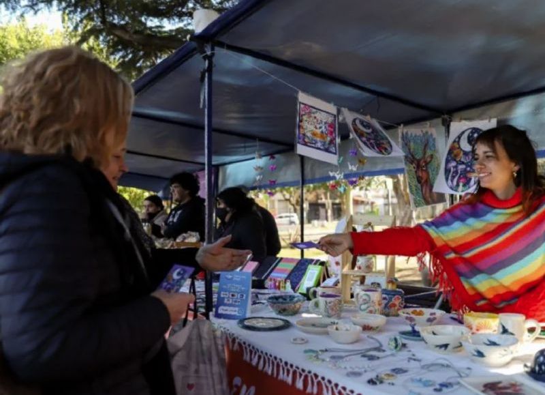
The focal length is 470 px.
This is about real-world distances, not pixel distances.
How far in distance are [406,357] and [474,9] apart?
163 cm

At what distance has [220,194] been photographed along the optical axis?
13.2 ft

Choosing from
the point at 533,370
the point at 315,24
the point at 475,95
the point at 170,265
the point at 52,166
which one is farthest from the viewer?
the point at 475,95

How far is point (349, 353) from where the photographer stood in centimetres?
143

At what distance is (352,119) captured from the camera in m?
3.31

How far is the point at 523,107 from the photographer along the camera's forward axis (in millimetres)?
3514

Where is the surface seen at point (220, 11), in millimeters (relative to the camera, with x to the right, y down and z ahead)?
(-696, -2474, 6246)

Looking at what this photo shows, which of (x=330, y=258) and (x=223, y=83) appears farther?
(x=223, y=83)

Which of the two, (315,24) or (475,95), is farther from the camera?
(475,95)

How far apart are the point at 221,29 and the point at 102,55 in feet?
16.6

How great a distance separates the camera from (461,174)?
12.6 ft

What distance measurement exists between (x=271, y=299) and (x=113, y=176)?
1.03 meters

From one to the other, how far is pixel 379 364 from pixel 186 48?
6.48ft

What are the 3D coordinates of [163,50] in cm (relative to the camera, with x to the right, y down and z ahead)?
(-148, -201, 638)

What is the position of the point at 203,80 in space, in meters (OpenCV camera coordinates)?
(-0.37, -0.63, 2.51)

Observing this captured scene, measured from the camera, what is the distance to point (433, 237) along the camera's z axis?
6.63 ft

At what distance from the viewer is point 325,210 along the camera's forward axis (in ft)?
135

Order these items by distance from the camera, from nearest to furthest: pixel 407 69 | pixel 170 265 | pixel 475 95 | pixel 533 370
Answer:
1. pixel 533 370
2. pixel 170 265
3. pixel 407 69
4. pixel 475 95

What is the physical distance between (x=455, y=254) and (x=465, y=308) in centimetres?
22

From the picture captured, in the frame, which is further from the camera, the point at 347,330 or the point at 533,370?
the point at 347,330

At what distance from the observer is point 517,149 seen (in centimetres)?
196

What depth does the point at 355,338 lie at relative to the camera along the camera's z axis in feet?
5.03

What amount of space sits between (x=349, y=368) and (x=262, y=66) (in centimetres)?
207
